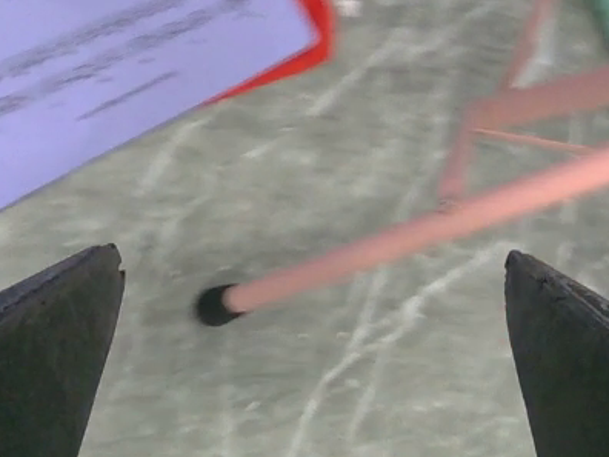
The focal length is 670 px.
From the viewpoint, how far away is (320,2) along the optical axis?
1.222 ft

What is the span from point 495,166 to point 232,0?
7.65 inches

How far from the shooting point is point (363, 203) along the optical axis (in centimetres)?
38.8

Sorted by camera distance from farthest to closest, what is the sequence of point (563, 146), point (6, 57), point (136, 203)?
point (563, 146) → point (136, 203) → point (6, 57)

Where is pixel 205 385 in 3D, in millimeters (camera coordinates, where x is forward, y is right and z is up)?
(358, -52, -82)

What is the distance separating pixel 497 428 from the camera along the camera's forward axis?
42.4 centimetres

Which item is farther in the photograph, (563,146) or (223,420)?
(563,146)

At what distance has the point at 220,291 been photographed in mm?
350

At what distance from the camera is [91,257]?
137 mm

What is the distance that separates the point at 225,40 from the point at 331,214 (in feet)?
0.37

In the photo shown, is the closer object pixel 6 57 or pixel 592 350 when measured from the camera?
pixel 592 350

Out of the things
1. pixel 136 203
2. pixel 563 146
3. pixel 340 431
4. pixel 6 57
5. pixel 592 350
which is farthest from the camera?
pixel 563 146

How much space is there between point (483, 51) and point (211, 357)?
0.25 m

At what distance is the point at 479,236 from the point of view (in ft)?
1.37

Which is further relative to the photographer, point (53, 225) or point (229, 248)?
point (229, 248)

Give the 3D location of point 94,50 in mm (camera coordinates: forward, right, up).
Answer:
(327, -103, 88)

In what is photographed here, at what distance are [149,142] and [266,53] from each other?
3.16 inches

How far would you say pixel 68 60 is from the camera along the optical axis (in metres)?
0.32

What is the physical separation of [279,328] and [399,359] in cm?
7.8

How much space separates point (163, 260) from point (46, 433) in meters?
0.23

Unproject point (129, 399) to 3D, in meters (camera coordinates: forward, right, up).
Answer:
(0.344, -0.087, -0.085)

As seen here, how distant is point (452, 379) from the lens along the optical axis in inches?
16.21

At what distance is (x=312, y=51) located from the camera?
372 mm
